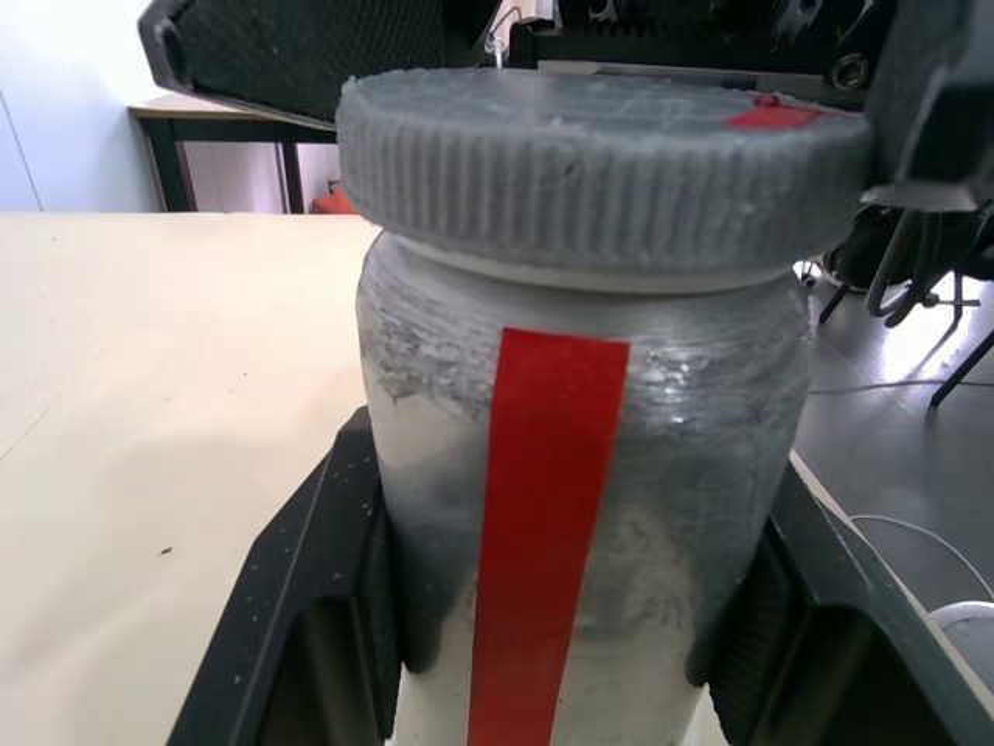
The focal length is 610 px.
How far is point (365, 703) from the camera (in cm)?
6.4
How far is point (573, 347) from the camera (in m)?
0.053
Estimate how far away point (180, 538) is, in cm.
21.4
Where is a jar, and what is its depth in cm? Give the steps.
Pixel: (584, 512)
Endpoints: (370, 407), (800, 407)
Span in pixels = 800 - 370 = 430 px
True span ~ 4.3 cm
Distance from the camera = focal length * true span / span in pixels = 610 * 4.3 / 430 = 6.1 cm
